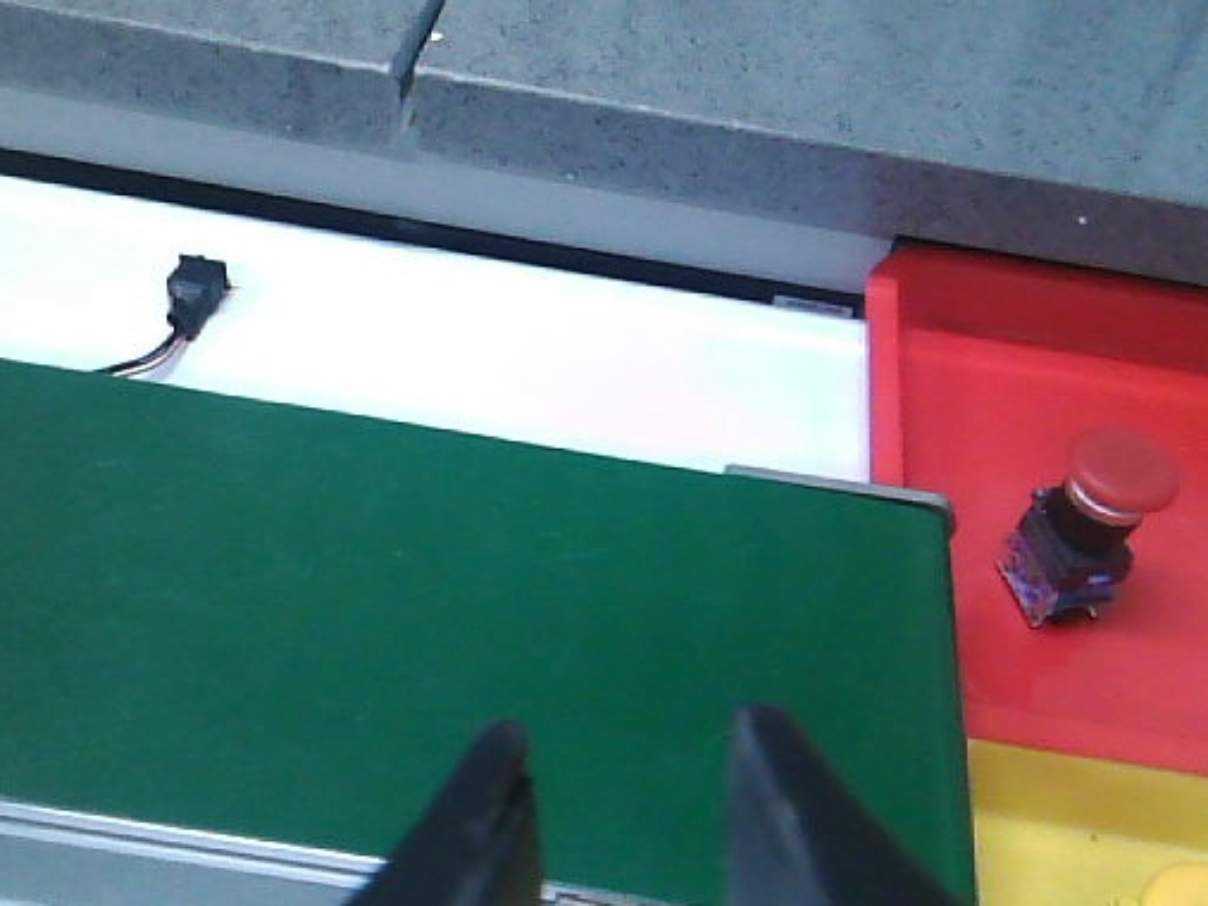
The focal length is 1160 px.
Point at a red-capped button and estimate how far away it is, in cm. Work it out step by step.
Position in the image: (1121, 473)
Edges: (1068, 473), (1178, 473)
Span in pixels = 1178 − 1068 = 110 px
Actual span ≈ 3.5 cm
Distance = focal length × actual span / span in pixels = 1160 × 3.5 / 110 = 36.9 cm
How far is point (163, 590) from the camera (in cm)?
33.4
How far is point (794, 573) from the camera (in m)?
0.36
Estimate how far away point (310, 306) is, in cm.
51.2
